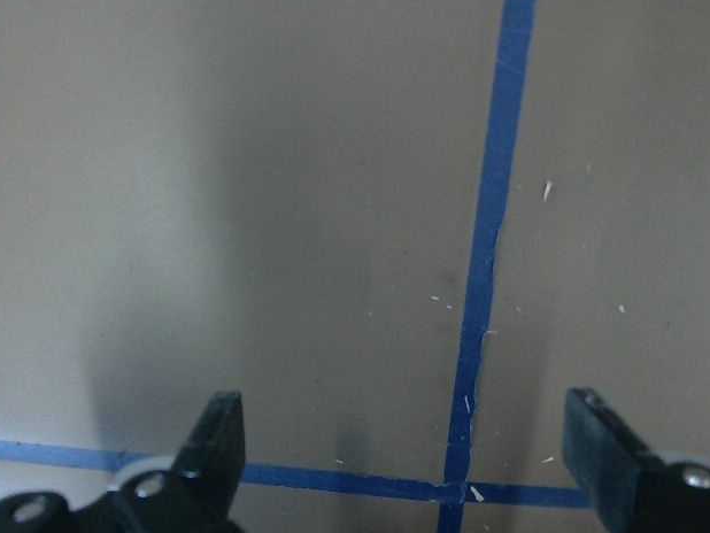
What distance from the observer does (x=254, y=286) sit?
19.8cm

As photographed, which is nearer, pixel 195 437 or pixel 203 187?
pixel 195 437

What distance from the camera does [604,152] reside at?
0.17 m

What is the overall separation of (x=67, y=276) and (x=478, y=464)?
17.6cm

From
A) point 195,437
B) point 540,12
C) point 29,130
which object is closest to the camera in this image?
point 195,437

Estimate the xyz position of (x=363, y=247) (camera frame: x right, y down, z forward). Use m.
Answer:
(0.003, -0.007, 0.190)

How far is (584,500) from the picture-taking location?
0.700ft

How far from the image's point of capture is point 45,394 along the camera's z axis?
0.22 metres

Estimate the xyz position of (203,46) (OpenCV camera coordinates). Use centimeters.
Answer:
(-5.0, -7.2, 17.6)

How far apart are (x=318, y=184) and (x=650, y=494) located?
131 millimetres

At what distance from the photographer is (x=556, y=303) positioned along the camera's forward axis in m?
0.19

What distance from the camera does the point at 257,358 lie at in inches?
8.12

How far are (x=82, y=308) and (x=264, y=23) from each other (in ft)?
0.41

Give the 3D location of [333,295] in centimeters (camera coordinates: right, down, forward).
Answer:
(-0.8, 1.1, 19.6)

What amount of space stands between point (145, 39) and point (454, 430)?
0.18 meters

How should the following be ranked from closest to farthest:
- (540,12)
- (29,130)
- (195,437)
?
1. (195,437)
2. (540,12)
3. (29,130)

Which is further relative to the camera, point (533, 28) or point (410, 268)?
point (410, 268)

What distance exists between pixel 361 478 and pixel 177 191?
13.4cm

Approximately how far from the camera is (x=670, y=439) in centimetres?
20.2

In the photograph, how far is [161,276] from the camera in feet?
0.66

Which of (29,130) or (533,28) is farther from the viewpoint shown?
(29,130)

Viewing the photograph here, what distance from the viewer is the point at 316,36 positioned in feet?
0.56

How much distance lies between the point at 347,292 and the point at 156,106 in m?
0.09
